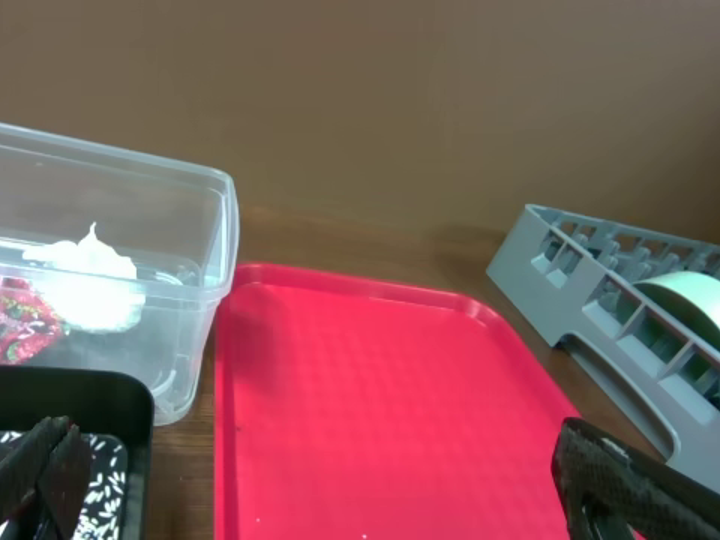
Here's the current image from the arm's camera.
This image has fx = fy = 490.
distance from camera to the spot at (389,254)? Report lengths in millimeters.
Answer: 609 millimetres
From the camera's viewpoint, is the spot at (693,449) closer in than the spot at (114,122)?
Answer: Yes
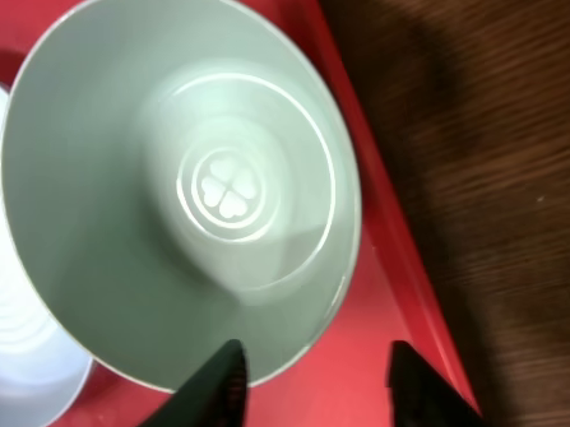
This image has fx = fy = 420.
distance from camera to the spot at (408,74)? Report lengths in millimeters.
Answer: 138 millimetres
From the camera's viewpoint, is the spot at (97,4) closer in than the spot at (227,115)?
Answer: Yes
